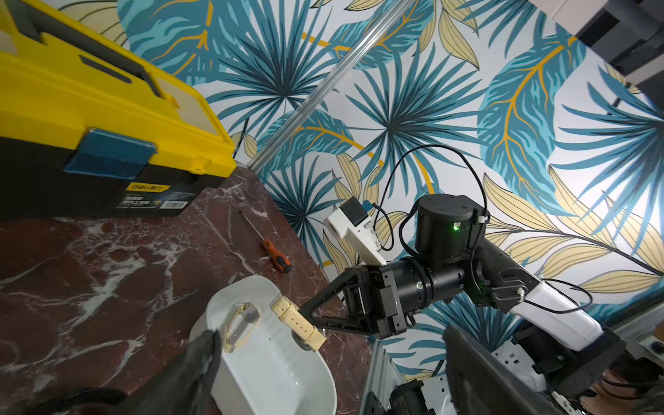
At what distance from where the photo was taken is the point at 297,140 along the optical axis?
0.866m

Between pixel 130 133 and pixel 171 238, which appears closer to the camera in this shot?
pixel 130 133

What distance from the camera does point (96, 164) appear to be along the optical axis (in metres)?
0.252

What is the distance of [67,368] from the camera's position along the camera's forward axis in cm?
22.7

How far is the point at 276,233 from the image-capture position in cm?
71.0

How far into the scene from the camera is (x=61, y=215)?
293 millimetres

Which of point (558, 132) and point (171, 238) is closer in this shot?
point (171, 238)

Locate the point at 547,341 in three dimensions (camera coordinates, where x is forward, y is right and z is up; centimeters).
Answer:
(39.1, 36.6, -21.3)

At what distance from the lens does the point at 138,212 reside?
369mm

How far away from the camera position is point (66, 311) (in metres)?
0.251

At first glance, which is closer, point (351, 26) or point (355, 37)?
point (351, 26)

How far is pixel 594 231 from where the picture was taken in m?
0.601

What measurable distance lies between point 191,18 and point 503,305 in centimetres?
65.3

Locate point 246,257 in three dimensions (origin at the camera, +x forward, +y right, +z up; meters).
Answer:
(0.535, -0.195, -0.110)

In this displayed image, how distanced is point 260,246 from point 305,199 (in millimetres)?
297

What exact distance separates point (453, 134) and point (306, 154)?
1.586ft

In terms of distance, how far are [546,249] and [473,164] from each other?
0.286 meters

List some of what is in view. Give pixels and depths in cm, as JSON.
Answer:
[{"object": "toolbox", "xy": [108, 101], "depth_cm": 23.3}, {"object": "beige watch", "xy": [294, 319], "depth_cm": 22.7}, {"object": "storage box", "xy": [274, 377], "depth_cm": 39.0}]
